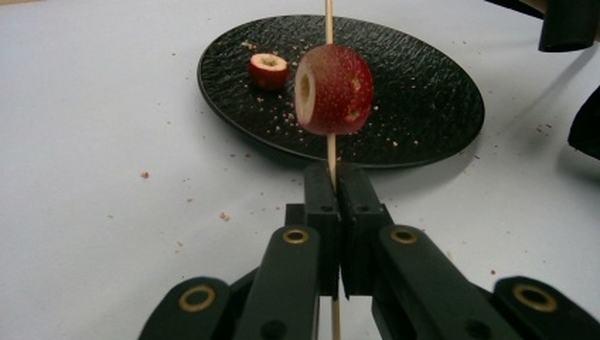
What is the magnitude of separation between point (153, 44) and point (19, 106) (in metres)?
0.12

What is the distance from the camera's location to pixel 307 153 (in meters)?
0.17

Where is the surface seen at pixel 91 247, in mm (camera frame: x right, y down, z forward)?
(-96, 35, 140)

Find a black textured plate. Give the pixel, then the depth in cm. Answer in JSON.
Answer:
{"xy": [432, 112], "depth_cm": 22.0}

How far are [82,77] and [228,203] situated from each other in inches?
6.71

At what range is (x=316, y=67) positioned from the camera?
0.267ft

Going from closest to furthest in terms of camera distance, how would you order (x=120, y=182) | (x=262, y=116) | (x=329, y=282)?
1. (x=329, y=282)
2. (x=120, y=182)
3. (x=262, y=116)

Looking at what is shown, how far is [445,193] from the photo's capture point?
0.18 m

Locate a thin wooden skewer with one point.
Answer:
(329, 21)

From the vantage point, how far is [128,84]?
232 mm

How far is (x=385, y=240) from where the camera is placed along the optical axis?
0.224 ft

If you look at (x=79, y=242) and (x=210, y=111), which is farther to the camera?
(x=210, y=111)

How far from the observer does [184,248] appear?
145mm

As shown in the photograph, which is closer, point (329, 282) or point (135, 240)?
point (329, 282)

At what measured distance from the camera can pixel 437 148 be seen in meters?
0.18

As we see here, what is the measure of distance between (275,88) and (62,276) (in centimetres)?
16.0

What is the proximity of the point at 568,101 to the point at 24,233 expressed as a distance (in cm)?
40.7

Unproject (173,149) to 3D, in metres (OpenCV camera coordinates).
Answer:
(-0.078, -0.013, 0.189)

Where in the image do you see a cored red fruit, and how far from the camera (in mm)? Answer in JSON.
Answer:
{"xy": [334, 89], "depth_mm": 80}

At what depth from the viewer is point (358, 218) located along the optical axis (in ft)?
0.24
